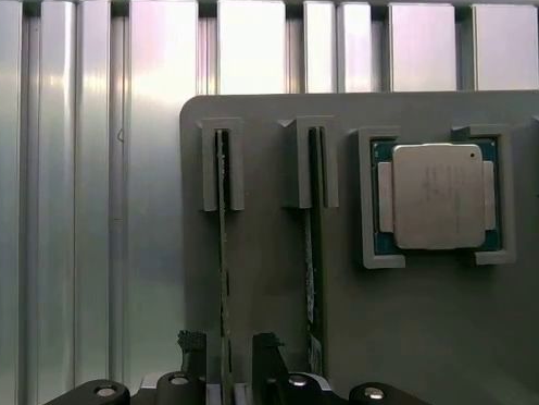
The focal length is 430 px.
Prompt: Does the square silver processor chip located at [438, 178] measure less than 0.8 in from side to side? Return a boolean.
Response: False

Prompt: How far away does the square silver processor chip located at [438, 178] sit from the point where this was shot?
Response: 6.8 in.

